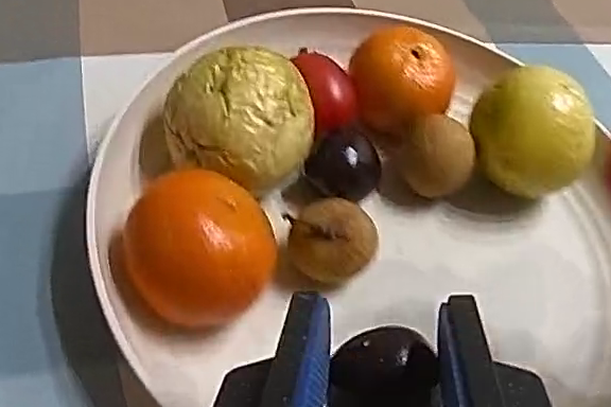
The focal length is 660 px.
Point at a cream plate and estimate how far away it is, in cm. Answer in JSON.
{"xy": [560, 318], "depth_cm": 28.4}
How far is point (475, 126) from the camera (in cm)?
31.0
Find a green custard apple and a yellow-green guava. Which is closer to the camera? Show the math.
Green custard apple: at (239, 113), depth ~ 24.3 cm
Yellow-green guava: at (534, 135), depth ~ 29.4 cm
Compare the depths: 24.3 < 29.4
Closer: green custard apple
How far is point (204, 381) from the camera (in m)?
0.209
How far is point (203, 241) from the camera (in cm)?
21.0
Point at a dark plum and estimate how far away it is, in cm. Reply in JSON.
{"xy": [385, 384], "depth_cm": 12.2}
